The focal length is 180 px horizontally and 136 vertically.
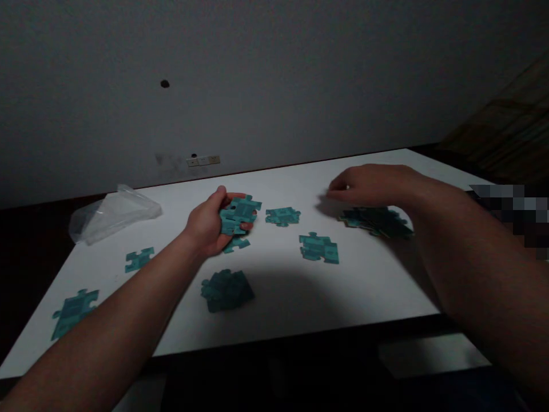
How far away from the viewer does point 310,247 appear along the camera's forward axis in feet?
1.083

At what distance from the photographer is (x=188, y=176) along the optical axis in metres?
1.293

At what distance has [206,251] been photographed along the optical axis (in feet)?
0.807

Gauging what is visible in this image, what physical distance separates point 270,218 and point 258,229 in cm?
4.1

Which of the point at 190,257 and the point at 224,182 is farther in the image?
the point at 224,182

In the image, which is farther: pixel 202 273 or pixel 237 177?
pixel 237 177

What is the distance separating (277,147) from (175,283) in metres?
1.405

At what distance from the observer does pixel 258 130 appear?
49.97 inches

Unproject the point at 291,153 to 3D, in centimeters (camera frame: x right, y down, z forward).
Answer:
(12.2, -56.1, 149.4)

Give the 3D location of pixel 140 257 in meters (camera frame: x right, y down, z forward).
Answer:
(-0.244, 0.128, 0.277)

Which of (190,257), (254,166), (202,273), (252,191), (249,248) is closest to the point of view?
(190,257)

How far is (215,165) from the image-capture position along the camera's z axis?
1327 mm

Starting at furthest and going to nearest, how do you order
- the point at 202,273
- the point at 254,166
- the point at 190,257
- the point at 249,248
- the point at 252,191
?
the point at 254,166 → the point at 252,191 → the point at 249,248 → the point at 202,273 → the point at 190,257

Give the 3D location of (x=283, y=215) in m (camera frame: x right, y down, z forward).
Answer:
(0.014, 0.026, 0.375)

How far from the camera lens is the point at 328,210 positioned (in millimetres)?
397

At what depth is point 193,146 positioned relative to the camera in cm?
114.1

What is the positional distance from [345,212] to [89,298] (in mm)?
485

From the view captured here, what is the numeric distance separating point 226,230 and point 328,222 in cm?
20.1

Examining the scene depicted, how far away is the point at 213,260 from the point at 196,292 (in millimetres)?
65

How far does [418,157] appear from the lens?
561mm

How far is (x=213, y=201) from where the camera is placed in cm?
25.3

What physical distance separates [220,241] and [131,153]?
1275 mm
